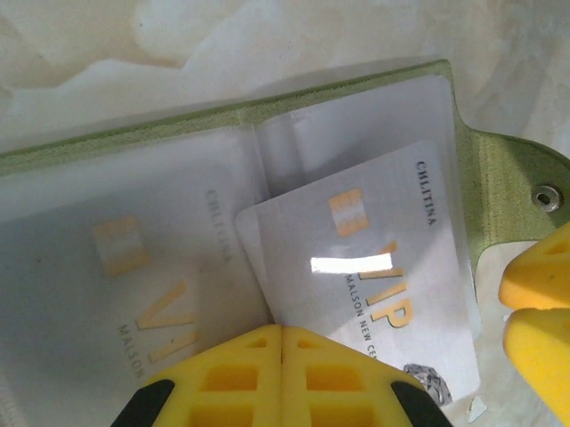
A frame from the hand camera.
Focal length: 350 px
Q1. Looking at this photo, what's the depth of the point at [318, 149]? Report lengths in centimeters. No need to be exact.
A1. The camera sees the point at [318, 149] at a depth of 9 cm.

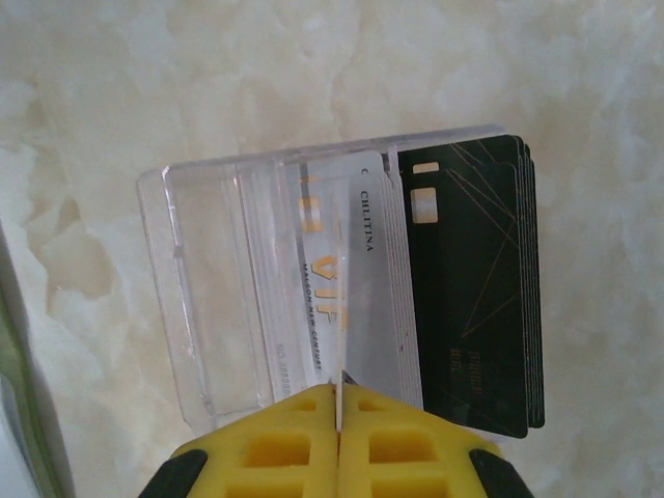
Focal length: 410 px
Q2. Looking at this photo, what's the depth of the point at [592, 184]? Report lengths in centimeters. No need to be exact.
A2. The camera sees the point at [592, 184] at a depth of 20 cm.

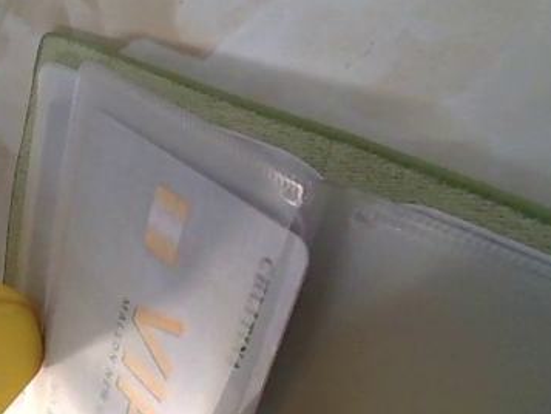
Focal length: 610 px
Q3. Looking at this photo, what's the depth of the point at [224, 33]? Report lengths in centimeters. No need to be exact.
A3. The camera sees the point at [224, 33] at a depth of 10 cm.

